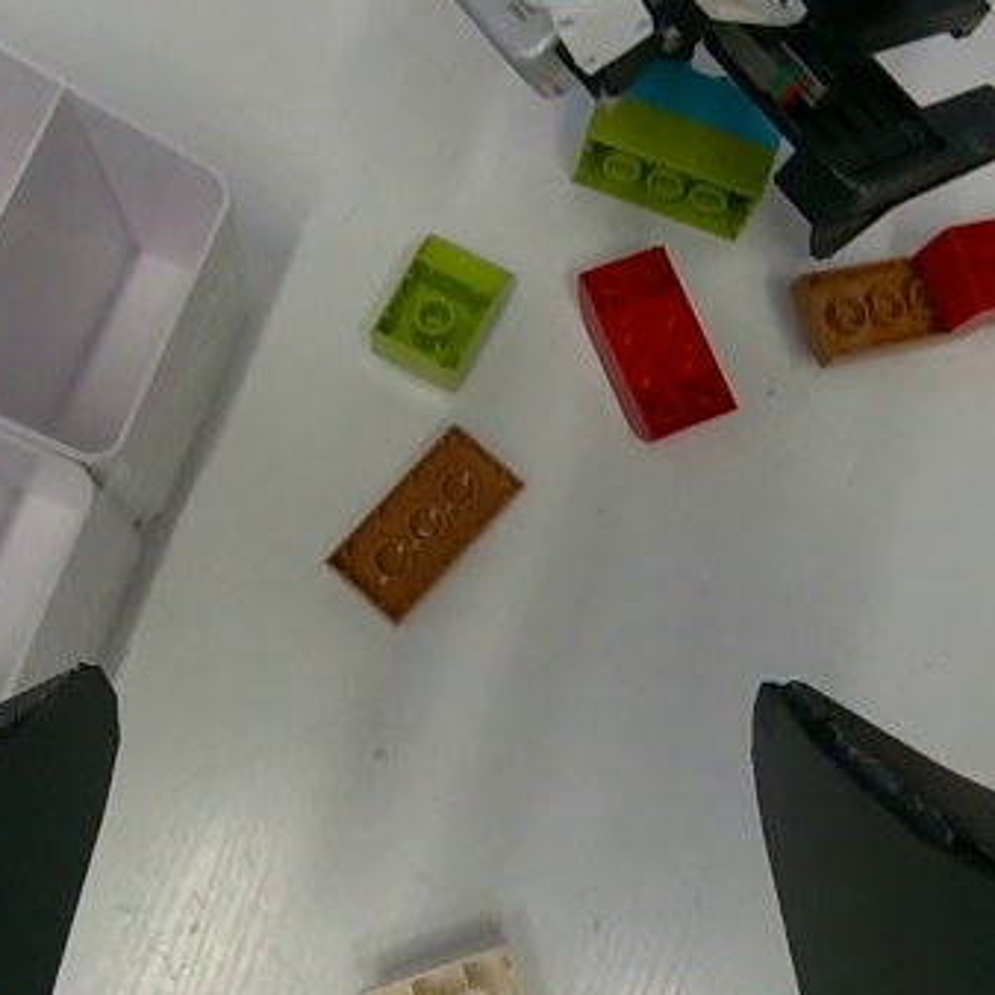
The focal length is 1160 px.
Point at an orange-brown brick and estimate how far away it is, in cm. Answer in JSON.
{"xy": [855, 307], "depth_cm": 39.6}
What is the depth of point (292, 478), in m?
0.388
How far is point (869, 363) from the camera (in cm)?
41.0
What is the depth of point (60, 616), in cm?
31.7
